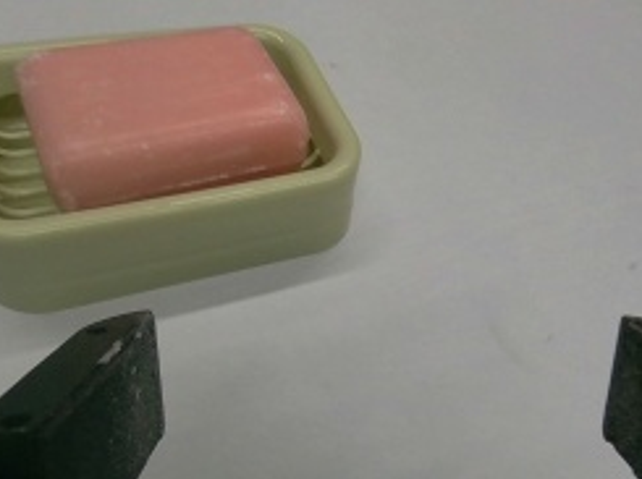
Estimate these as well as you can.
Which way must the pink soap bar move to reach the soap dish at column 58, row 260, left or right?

left

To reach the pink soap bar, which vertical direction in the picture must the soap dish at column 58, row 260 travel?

up

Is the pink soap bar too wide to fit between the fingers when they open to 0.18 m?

no

